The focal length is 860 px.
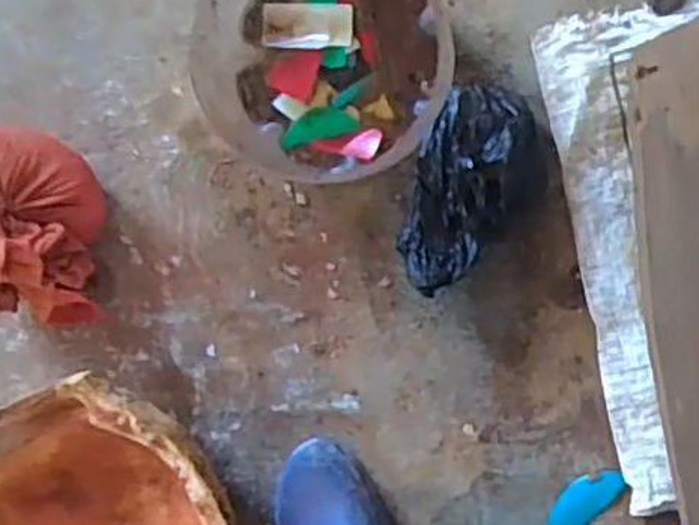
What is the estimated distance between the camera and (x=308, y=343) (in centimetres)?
96.4

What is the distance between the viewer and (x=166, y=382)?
1021mm

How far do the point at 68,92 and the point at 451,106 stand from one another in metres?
0.42

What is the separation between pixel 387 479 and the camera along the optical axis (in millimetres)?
966

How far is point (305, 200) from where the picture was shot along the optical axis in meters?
0.94

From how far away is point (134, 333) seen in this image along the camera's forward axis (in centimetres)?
101.2

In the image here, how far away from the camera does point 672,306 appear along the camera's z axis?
41.8cm

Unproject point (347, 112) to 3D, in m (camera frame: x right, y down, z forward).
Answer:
(0.001, -0.157, 0.896)

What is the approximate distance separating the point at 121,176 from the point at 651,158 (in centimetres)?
69.4

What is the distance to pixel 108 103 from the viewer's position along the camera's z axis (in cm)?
97.2

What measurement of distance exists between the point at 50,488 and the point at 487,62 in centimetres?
67.3

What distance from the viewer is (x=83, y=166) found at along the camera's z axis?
0.95m

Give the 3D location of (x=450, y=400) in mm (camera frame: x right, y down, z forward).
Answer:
(112, 150, 938)

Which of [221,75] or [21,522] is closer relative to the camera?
[221,75]

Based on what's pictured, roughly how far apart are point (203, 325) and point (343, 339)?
160mm

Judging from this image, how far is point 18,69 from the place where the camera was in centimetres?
98.7

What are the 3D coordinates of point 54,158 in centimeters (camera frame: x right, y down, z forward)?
(-30.2, -10.9, 93.4)

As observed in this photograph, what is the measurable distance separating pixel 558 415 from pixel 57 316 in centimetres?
54.9

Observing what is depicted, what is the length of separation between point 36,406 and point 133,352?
0.367 feet
